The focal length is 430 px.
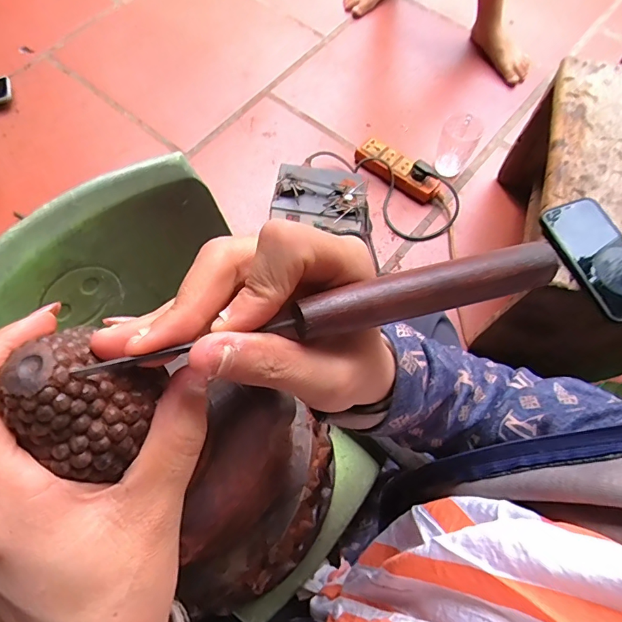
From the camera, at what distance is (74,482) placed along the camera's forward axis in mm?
143

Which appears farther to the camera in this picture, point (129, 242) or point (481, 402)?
point (129, 242)

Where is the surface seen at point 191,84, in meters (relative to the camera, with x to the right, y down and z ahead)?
(-0.283, -0.537, 1.026)

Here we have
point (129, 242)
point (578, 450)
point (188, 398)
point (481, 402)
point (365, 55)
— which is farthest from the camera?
point (365, 55)

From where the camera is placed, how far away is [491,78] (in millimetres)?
969

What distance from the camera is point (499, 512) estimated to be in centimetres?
25.6

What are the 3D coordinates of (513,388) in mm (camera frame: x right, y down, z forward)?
(152, 58, 324)

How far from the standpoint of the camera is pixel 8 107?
962 mm

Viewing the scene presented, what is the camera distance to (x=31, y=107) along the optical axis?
960 mm

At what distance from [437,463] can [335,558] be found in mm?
221

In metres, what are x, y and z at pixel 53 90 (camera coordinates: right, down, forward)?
(-0.579, -0.497, 0.975)

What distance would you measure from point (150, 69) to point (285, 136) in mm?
385

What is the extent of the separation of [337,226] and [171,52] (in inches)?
25.95

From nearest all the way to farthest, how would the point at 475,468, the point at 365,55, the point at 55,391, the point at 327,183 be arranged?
the point at 55,391 < the point at 475,468 < the point at 327,183 < the point at 365,55

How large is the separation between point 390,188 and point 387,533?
0.703 meters

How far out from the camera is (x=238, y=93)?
1010 millimetres

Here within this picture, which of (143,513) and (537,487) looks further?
(537,487)

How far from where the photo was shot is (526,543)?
8.52 inches

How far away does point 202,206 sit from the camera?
1.288 feet

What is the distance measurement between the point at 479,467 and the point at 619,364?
1.717 ft

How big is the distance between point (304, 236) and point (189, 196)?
0.266 metres

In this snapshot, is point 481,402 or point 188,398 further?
point 481,402

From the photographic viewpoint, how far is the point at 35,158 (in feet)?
3.005
